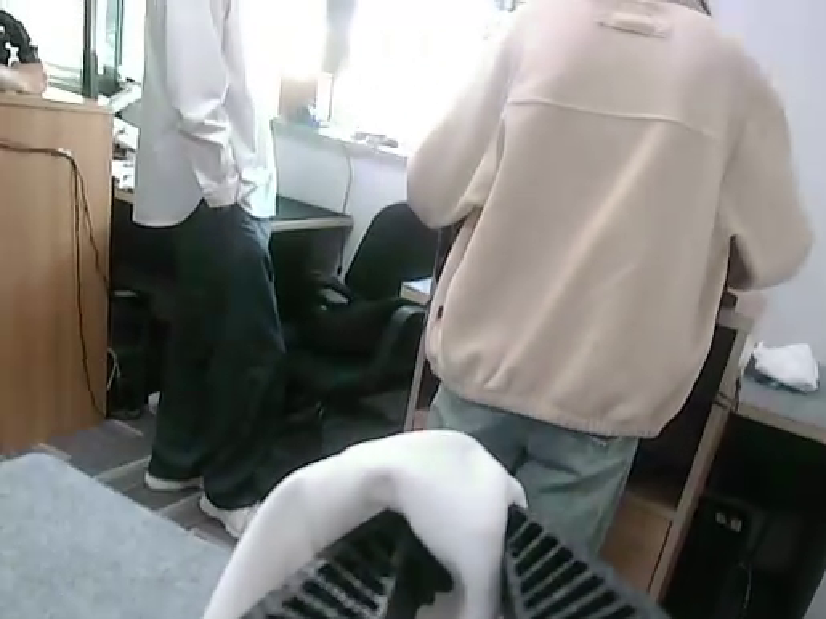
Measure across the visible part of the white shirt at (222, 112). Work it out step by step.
Real span ≈ 28.7 cm
Endpoints: (141, 112), (269, 113)
Span in pixels = √((269 - 141)² + (113 - 112)²) = 128 px
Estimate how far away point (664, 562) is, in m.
1.294
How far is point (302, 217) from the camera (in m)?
2.154
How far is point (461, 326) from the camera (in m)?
1.061
